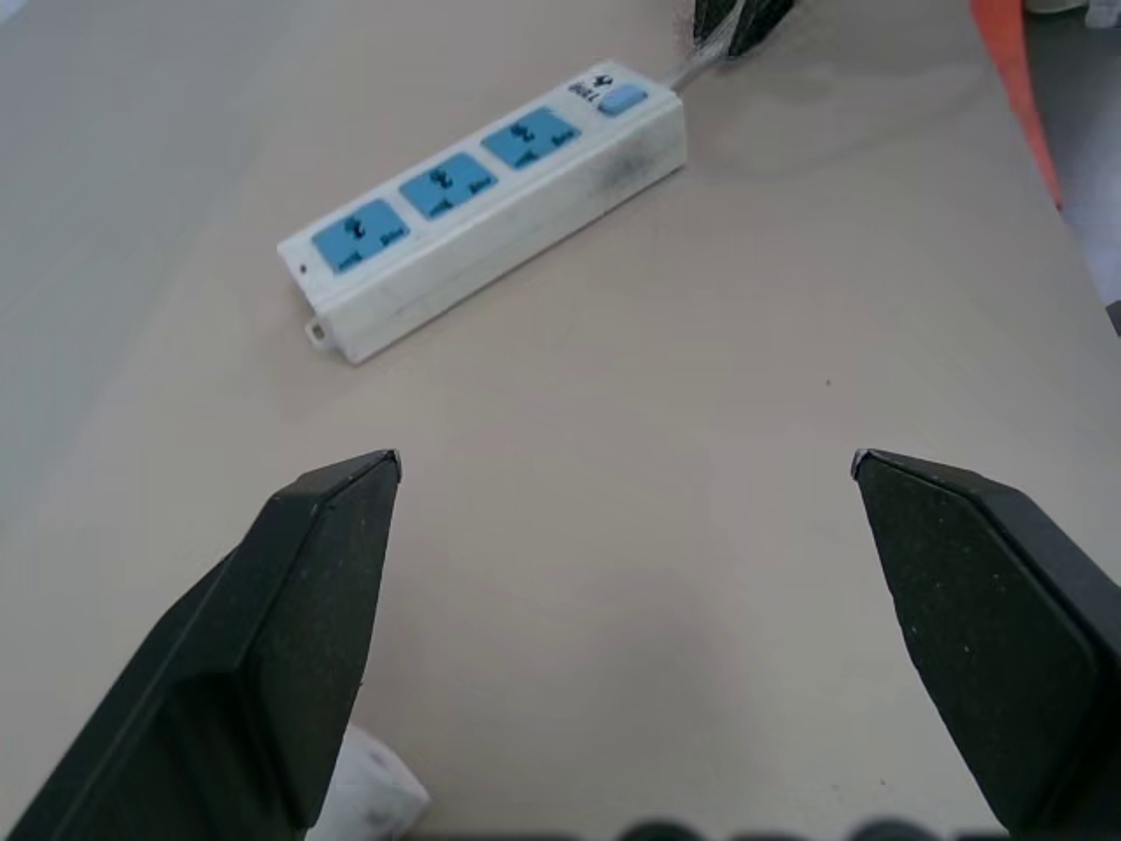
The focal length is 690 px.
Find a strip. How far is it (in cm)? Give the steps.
Location: (482, 211)
Edges: (311, 307), (679, 97)
Span in the image = sqrt((679 - 311)^2 + (307 - 97)^2) = 424 px
Actual span ≈ 17.1 cm
Distance = focal length * actual span / span in the image = 690 * 17.1 / 424 = 27.8 cm
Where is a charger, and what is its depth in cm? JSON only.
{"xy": [377, 794], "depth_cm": 16.5}
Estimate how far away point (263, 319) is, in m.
0.301
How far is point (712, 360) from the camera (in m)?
0.238
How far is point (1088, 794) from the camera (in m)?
0.061
